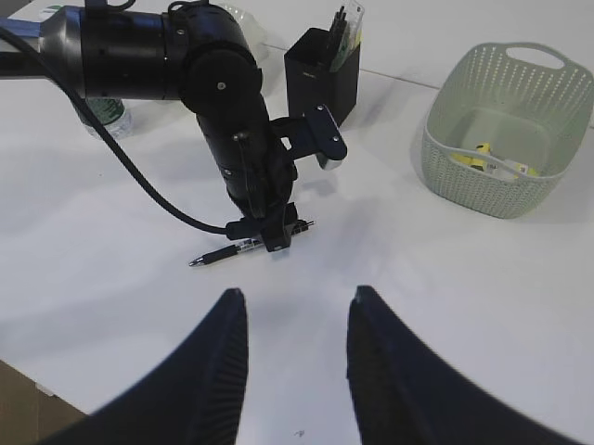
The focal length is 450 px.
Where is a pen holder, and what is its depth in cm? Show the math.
Position in the image: (312, 85)
Edge pixels: (286, 73), (357, 79)
Apparent span = sqrt((357 - 286)^2 + (79 - 73)^2) = 71 px
Real span ≈ 9.7 cm
Distance = focal length * real span / apparent span = 450 * 9.7 / 71 = 61.5 cm
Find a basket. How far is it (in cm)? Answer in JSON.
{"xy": [518, 106], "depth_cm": 60.8}
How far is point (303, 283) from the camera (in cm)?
48.6
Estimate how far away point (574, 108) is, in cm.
54.8
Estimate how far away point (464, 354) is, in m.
0.43
